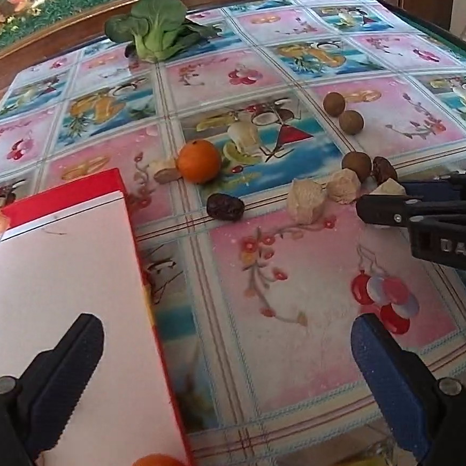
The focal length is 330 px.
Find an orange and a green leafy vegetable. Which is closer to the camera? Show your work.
Orange: at (198, 161), depth ≈ 23.4 cm
Green leafy vegetable: at (156, 24), depth ≈ 38.5 cm
Depths: 23.4 < 38.5
Closer to the camera: orange
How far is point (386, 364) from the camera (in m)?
0.077
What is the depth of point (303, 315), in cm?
17.5
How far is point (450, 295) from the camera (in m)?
0.164
